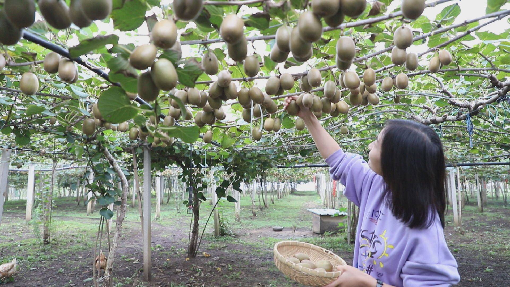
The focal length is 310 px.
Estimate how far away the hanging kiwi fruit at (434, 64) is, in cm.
125.9
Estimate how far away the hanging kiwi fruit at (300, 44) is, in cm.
67.3
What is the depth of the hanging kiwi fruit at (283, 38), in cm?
70.8
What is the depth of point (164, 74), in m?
0.62
